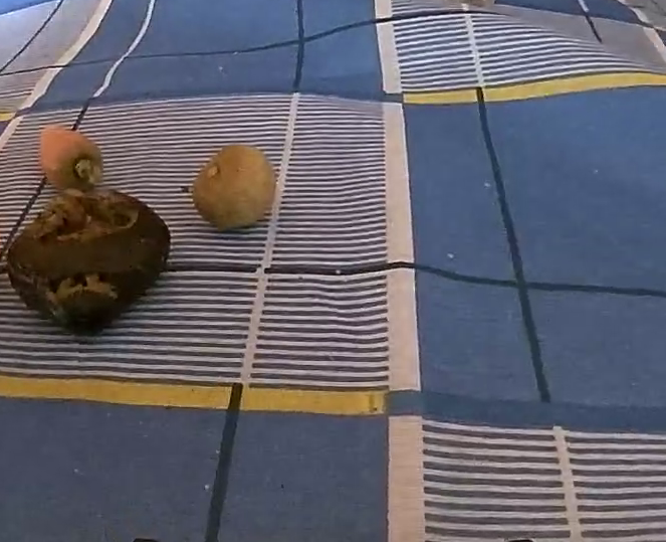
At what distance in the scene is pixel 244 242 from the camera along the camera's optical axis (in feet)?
0.623

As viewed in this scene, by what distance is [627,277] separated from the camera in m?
0.179

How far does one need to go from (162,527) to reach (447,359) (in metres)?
0.081

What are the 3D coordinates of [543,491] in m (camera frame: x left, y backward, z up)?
(-0.048, -0.126, -0.048)

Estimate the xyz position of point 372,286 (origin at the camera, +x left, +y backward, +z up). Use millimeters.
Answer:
(-11, -174, -4)

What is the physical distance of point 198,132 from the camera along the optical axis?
23.9 cm

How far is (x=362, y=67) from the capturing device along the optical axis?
0.269 metres

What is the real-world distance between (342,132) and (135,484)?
0.502ft

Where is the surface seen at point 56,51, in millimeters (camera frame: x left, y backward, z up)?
(153, -311, 130)

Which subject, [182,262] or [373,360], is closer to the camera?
[373,360]

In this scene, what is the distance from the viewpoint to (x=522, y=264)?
0.596 feet

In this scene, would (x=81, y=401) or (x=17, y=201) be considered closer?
(x=81, y=401)

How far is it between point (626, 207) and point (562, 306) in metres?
0.063

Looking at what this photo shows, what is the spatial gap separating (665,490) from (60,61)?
33.1cm

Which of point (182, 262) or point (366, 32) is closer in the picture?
point (182, 262)

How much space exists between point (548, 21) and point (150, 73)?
0.735 feet

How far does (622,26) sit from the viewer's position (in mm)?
334

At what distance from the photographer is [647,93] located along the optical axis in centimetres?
22.0

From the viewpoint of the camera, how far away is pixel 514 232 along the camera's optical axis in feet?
0.631

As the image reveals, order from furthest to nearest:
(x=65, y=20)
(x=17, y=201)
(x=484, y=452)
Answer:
(x=65, y=20) > (x=17, y=201) > (x=484, y=452)

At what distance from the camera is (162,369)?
0.502 feet

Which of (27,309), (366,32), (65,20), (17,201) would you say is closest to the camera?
(27,309)
